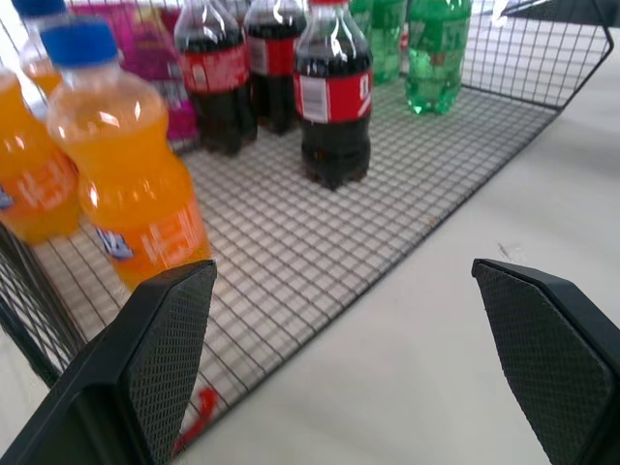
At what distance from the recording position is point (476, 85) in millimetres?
462

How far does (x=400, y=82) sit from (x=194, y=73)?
0.913 ft

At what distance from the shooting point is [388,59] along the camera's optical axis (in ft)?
1.548

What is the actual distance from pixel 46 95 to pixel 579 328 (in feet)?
1.058

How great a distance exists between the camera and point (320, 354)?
214 mm

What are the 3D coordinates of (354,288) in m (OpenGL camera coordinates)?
(0.029, -0.034, -0.246)

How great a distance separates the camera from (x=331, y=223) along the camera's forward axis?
0.967ft

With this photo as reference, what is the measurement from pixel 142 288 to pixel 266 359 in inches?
5.77

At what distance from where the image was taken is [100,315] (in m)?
0.242

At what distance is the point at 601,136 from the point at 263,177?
0.335 m

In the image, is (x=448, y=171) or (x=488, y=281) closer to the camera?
(x=488, y=281)

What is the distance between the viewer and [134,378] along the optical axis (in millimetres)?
60

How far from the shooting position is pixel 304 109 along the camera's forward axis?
29.2 centimetres

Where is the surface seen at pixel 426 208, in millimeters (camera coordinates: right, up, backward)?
(93, 21, -300)

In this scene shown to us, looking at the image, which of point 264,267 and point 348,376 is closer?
point 348,376

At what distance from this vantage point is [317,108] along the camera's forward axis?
0.285 meters

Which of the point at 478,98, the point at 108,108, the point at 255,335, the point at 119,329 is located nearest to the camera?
the point at 119,329

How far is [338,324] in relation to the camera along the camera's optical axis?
22.7 centimetres

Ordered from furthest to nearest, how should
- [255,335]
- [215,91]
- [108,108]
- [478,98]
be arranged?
[478,98]
[215,91]
[255,335]
[108,108]

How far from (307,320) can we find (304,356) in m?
0.024

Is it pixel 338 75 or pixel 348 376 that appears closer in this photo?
pixel 348 376

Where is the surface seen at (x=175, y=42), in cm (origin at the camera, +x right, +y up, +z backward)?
(-11.3, 16.5, -31.9)

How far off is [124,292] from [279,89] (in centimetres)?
23.9
